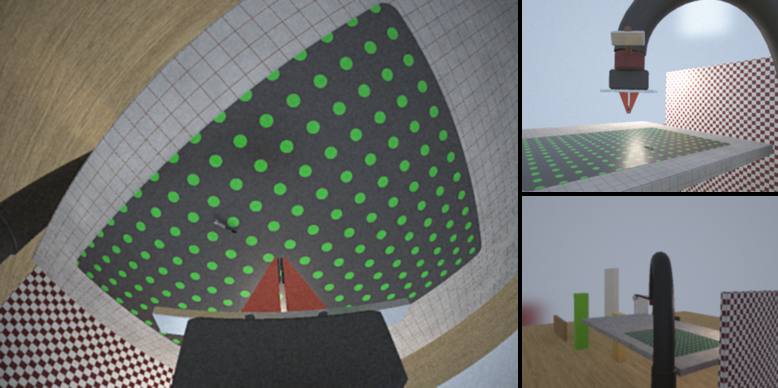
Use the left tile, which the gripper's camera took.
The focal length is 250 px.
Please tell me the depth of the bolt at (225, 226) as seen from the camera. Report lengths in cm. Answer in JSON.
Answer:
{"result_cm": 24.9}
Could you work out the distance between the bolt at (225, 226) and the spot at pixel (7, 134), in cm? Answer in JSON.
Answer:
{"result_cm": 155.3}
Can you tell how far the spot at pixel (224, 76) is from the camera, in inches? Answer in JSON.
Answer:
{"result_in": 7.6}
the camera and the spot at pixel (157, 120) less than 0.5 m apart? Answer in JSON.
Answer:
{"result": true}
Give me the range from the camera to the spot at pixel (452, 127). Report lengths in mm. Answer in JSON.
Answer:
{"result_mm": 203}
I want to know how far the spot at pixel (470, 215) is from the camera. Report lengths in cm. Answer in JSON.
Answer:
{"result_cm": 24.8}
